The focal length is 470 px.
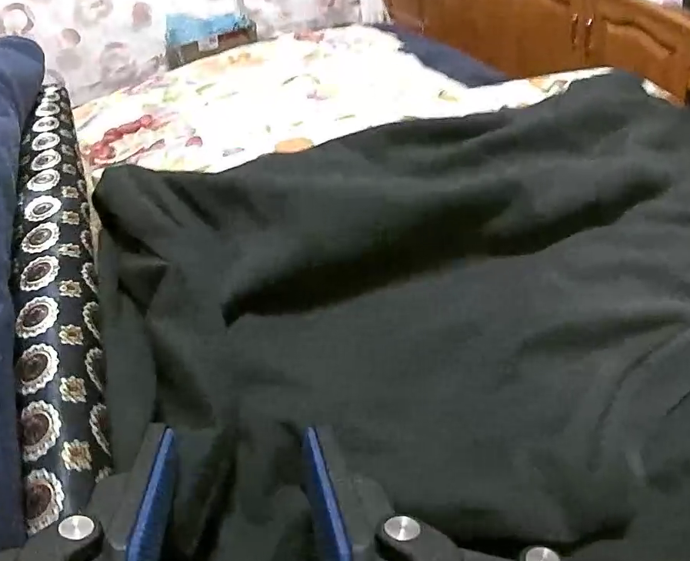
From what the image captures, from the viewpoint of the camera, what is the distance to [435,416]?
6.12 inches

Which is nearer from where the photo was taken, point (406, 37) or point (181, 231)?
point (181, 231)

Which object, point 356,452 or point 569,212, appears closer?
point 356,452

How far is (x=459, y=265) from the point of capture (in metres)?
0.201

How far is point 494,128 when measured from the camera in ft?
0.861

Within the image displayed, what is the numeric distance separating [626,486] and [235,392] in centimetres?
14.2

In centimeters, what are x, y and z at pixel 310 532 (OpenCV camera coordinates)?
(-0.8, 7.6, 12.9)

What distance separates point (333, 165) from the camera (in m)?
0.233

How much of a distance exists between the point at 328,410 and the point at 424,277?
74mm

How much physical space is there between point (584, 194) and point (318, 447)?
19.7 centimetres

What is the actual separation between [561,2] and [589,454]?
4.752 feet

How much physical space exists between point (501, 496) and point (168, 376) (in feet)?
0.379

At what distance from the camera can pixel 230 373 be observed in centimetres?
15.3

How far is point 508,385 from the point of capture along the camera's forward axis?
165 mm

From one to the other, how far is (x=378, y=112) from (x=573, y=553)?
822 mm

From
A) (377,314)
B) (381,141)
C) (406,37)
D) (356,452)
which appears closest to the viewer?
(356,452)

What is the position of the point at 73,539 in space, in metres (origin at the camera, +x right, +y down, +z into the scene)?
(-0.043, 0.043, 0.060)

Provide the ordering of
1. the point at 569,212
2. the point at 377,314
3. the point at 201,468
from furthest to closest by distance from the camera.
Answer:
the point at 569,212 → the point at 377,314 → the point at 201,468

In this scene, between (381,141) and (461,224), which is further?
(381,141)

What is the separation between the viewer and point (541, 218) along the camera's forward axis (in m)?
0.211

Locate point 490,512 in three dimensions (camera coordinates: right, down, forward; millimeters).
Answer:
(49, 70, 131)

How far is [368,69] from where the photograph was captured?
39.64 inches

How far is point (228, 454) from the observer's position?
132mm
